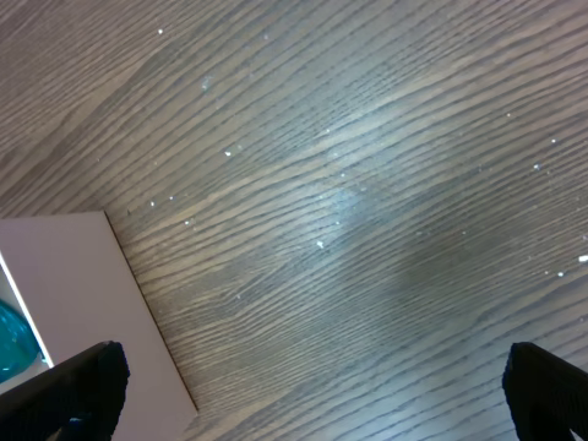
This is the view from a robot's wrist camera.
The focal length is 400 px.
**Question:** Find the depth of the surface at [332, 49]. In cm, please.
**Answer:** The camera is separated from the surface at [332, 49] by 28.4 centimetres.

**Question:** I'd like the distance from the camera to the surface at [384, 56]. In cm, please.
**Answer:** The estimated depth of the surface at [384, 56] from the camera is 27.7 centimetres.

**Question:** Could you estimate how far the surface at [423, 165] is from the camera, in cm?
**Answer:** The picture puts the surface at [423, 165] at a depth of 27.7 centimetres.

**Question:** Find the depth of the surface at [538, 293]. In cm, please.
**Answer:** Seen from the camera, the surface at [538, 293] lies at a depth of 26.6 centimetres.

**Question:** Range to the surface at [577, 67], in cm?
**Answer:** The camera sees the surface at [577, 67] at a depth of 24.9 centimetres.

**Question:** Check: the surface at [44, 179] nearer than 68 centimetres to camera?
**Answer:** yes

